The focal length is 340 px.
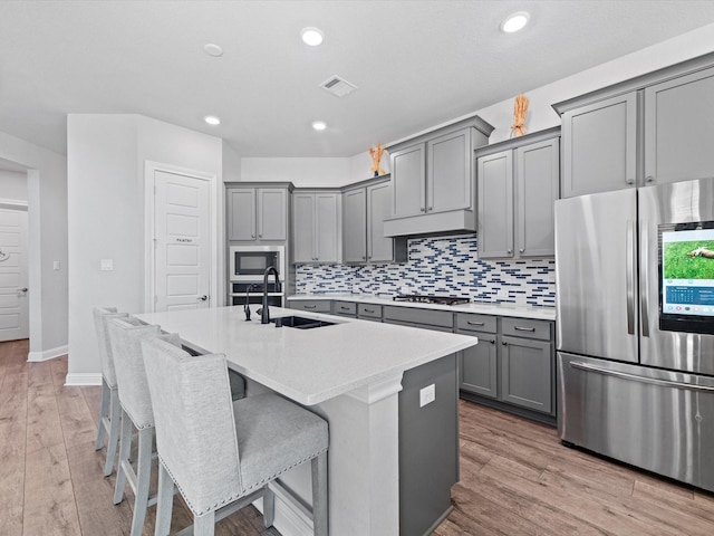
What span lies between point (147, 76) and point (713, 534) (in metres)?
4.71

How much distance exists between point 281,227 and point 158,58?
2.31 m

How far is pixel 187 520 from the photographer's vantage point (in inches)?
67.1

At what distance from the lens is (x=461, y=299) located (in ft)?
11.7

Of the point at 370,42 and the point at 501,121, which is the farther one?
the point at 501,121

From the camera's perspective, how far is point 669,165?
2191mm

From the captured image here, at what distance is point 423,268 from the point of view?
4.22 metres

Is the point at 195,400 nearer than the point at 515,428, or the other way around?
the point at 195,400

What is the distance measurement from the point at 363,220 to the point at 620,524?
143 inches

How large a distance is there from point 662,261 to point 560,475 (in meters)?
1.39

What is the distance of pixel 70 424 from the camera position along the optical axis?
2.77m

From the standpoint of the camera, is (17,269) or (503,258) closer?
(503,258)

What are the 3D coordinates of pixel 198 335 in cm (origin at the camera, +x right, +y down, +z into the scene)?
(-85, 36, 183)

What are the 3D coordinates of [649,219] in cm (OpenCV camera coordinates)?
(173, -29, 203)

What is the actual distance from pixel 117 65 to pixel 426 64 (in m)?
2.52

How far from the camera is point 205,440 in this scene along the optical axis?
1.03 metres

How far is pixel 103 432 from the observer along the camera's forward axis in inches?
94.1

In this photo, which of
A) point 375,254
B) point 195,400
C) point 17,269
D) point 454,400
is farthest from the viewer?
point 17,269

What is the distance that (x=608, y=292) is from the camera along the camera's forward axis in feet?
7.16

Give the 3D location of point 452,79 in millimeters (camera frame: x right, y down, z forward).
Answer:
(843, -1661, 3041)

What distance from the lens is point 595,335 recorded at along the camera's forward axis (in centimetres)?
224

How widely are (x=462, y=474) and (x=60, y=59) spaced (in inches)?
166

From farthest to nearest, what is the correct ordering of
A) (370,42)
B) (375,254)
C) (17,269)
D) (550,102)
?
(17,269)
(375,254)
(550,102)
(370,42)
